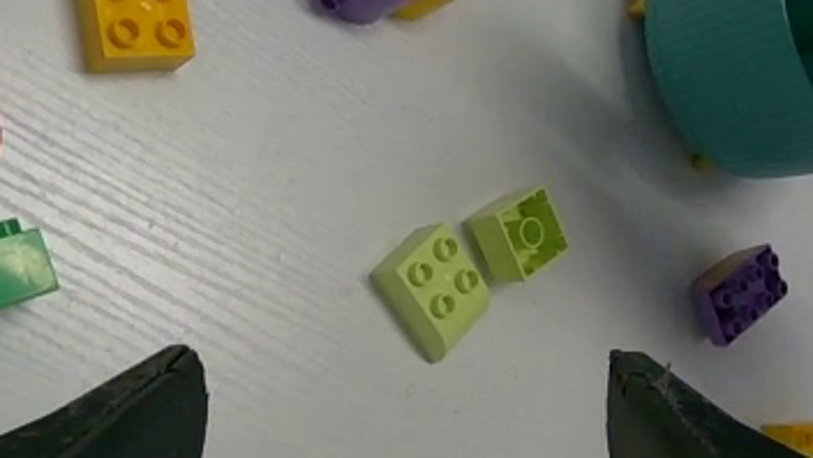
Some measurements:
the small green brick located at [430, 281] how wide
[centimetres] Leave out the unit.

3.6

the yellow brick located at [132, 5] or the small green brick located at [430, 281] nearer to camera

yellow brick

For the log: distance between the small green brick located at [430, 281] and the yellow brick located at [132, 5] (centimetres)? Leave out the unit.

14.5

